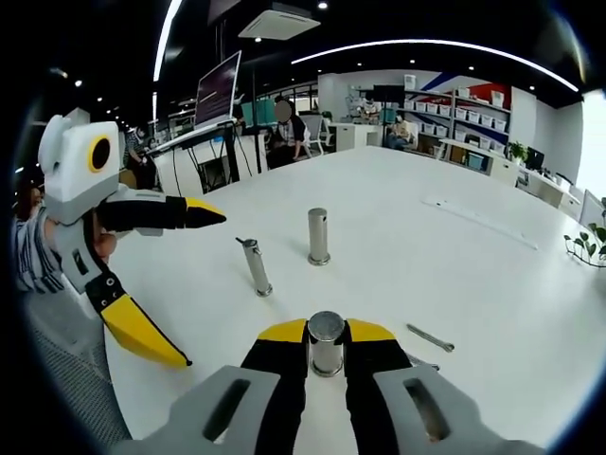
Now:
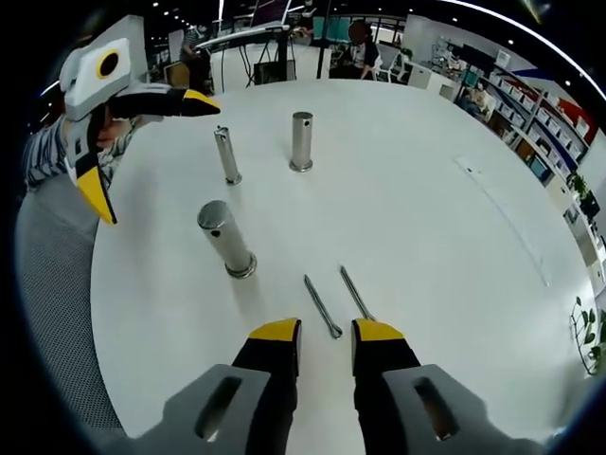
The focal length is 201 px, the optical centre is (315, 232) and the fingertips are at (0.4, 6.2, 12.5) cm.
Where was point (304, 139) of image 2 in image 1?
[322, 234]
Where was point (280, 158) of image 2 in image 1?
[296, 257]
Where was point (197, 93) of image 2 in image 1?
[198, 201]
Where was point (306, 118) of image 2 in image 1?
[322, 213]
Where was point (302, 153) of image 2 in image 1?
[321, 247]
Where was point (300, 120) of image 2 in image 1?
[317, 217]
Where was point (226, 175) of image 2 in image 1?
[258, 287]
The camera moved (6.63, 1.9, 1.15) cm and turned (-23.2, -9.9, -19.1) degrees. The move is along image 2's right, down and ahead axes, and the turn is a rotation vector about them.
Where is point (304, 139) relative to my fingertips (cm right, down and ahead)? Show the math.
Same point in image 1: (322, 234)
Lens distortion: small
Corrected for the turn = (322, 234) rotated by (23.2, 9.9, 19.1) degrees = (373, 158)
Parallax in x = 373 - 304 = 69 px
Pixels from centre = 373 - 315 = 58 px
Depth = (focal length * move right - pixels from centre * move ahead) / parallax = (201 * 6.63 - 58 * 1.15) / 69 = (1332.63 - 66.7) / 69 = 1265.93 / 69 = 18.3 cm
Right of the camera ≈ -1.1 cm
Down from the camera ≈ -9.1 cm
From the fingertips = (right, down, depth) - fingertips = (-1.1, -9.1, 18.3) - (0.4, 6.2, 12.5) = (-1.5, -15.3, 5.8) cm
Between the fingers? no
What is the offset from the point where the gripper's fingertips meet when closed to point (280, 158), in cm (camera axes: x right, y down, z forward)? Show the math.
Same point in image 1: (296, 257)
Lens distortion: small
Corrected for the turn = (296, 257) rotated by (23.2, 9.9, 19.1) degrees = (337, 173)
Parallax in x = 337 - 280 = 57 px
Pixels from centre = 337 - 315 = 22 px
Depth = (focal length * move right - pixels from centre * move ahead) / parallax = (201 * 6.63 - 22 * 1.15) / 57 = (1332.63 - 25.3) / 57 = 1307.33 / 57 = 22.9 cm
Right of the camera ≈ -4.1 cm
Down from the camera ≈ -8.8 cm
From the fingertips = (right, down, depth) - fingertips = (-4.1, -8.8, 22.9) - (0.4, 6.2, 12.5) = (-4.5, -15.0, 10.4) cm
Between the fingers? no
